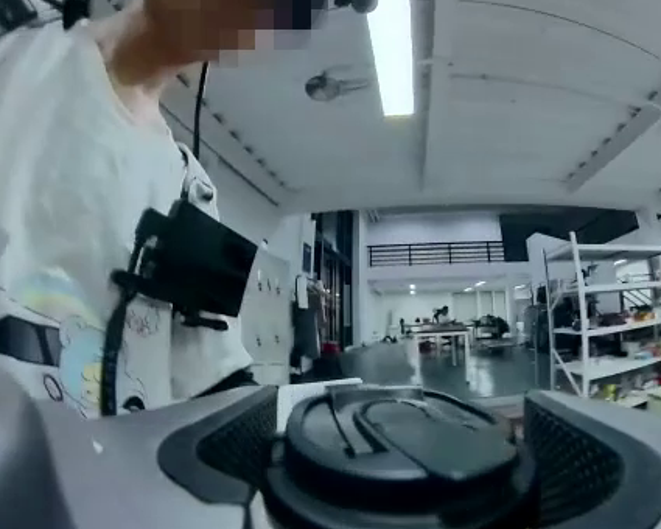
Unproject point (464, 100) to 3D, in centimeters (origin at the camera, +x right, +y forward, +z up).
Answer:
(91.8, 138.5, 128.0)

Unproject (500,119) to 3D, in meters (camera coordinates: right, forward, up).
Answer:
(1.305, 1.439, 1.261)

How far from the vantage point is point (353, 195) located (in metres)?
2.88

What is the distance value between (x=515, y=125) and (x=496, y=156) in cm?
46.6

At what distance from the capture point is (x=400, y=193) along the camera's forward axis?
2.64 m

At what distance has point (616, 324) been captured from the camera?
43.80 inches

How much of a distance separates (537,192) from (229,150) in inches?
132.91

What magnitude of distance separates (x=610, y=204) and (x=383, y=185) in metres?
3.08

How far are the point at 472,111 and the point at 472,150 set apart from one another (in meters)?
0.51

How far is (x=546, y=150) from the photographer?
155.6 cm

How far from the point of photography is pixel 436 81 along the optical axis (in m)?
1.13

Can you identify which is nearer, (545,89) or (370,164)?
(545,89)

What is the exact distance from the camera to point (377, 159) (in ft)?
7.60

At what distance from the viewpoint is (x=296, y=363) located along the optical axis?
9.710 feet

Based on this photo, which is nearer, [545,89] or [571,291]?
[545,89]

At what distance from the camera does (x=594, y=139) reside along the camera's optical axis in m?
1.16

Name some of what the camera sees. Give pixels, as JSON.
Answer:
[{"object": "lid", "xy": [395, 455]}]
